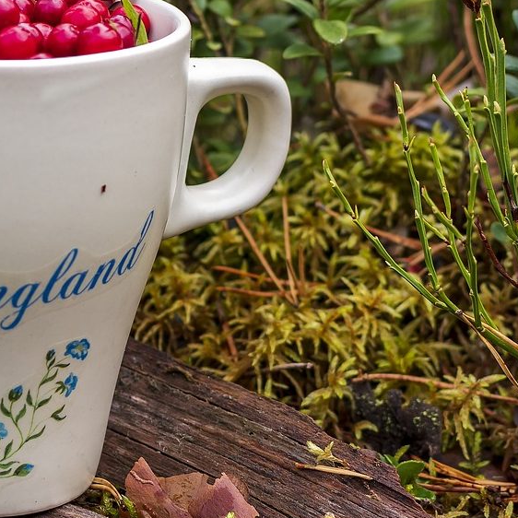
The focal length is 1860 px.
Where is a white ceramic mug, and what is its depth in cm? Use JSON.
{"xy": [3, 242], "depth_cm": 36.9}
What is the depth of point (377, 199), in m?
0.50
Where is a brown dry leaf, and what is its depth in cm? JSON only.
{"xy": [231, 505], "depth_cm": 40.4}
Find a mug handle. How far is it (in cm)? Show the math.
Position in the image: (253, 149)
Opposite edges: (210, 222), (258, 62)
Apparent size = √((258 − 210)² + (222 − 62)²) = 167 px
Physical size ≈ 3.8 cm
Depth = focal length × physical size ÷ apparent size = 1860 × 3.8 ÷ 167 = 42.3 cm
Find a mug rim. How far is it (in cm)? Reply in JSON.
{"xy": [43, 63], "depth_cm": 35.8}
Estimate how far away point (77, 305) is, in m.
0.39
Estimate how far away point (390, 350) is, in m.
0.45
